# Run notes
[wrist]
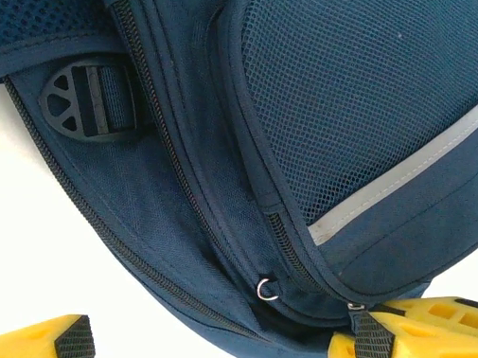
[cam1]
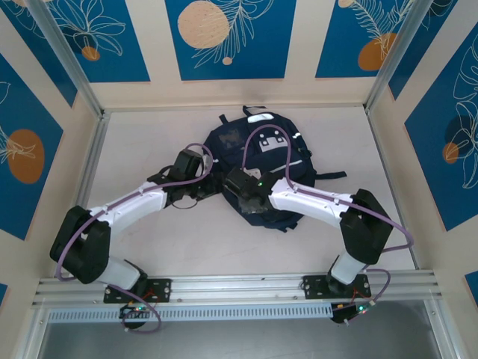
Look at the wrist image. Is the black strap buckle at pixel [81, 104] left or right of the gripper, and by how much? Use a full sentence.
Compared with the fingertips, the black strap buckle at pixel [81, 104] sits off to the side by 5.1 centimetres left.
